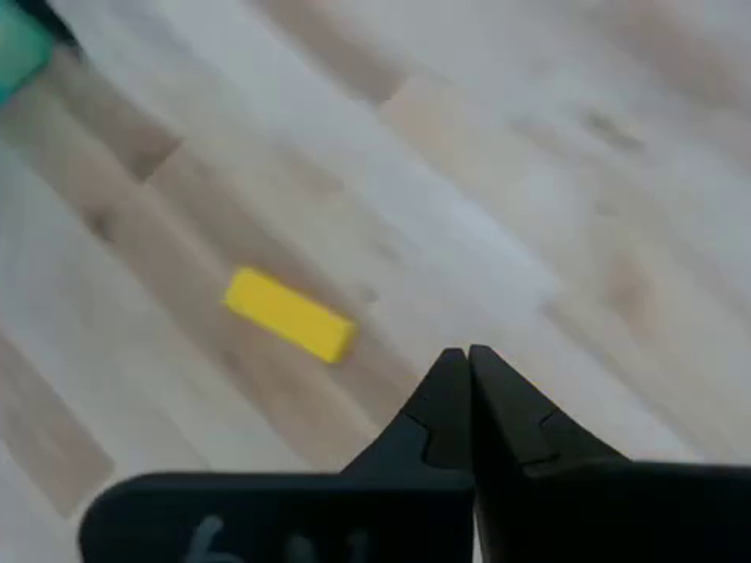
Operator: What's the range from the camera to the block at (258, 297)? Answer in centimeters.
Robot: The depth is 29.3 cm.
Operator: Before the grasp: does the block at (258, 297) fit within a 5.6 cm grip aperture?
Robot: yes
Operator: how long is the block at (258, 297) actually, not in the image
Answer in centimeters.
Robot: It's 7.8 cm long.
